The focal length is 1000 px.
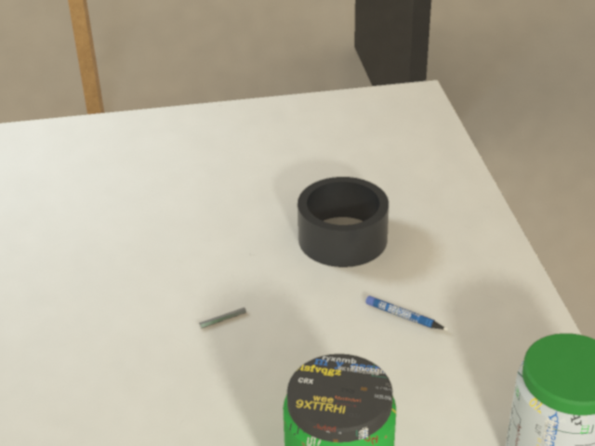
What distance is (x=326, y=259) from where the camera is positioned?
3.382 feet

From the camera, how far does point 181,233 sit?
3.553 feet

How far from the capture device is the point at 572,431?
749 millimetres

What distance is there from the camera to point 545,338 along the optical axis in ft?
2.592

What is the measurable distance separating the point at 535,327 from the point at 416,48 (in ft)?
5.177

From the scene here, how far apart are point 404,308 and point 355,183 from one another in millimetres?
167

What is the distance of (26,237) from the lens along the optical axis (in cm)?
108.3

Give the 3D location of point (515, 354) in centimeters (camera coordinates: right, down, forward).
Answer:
(20.3, 12.2, 92.8)

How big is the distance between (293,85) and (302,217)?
1976mm

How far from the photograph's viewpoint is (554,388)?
747 mm

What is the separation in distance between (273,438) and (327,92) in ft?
1.926

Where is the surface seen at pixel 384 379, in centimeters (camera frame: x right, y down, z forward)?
(6.4, 11.6, 74.0)

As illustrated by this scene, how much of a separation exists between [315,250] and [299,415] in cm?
33.6

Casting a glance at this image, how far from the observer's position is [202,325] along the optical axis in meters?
0.961

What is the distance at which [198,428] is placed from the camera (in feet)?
2.837

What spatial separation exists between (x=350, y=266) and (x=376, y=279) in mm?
33

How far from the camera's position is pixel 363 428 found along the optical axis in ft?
2.317

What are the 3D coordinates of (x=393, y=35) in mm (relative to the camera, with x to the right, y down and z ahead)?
(250, -487, 2600)
